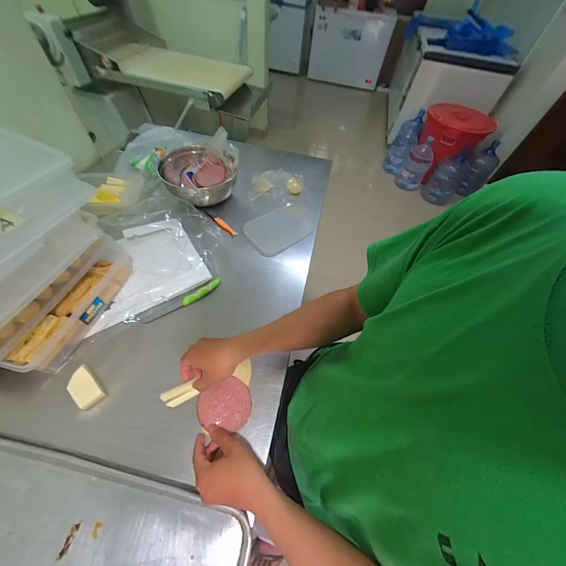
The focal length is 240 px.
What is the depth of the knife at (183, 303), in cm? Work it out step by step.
Opposite edges: (139, 321), (220, 283)
Real span across the line of sight ~ 21.1 cm
Span in the image = sqrt((220 - 139)**2 + (321 - 283)**2) = 89 px
Depth = focal length * real span / span in the image = 240 * 21.1 / 89 = 56.9 cm
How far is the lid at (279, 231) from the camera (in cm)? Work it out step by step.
Opposite edges: (252, 245), (306, 213)
Real span across the line of sight ~ 18.9 cm
Span in the image = sqrt((306 - 252)**2 + (245 - 213)**2) = 63 px
Depth = focal length * real span / span in the image = 240 * 18.9 / 63 = 72.0 cm
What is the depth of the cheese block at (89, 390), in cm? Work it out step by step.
Opposite edges: (73, 372), (96, 405)
Real span across the line of sight ~ 7.4 cm
Span in the image = sqrt((96 - 73)**2 + (405 - 372)**2) = 40 px
Depth = focal length * real span / span in the image = 240 * 7.4 / 40 = 44.4 cm
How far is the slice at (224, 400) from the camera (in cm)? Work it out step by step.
Opposite edges: (232, 375), (232, 432)
Real span across the line of sight ~ 10.7 cm
Span in the image = 432 - 375 = 57 px
Depth = focal length * real span / span in the image = 240 * 10.7 / 57 = 45.1 cm
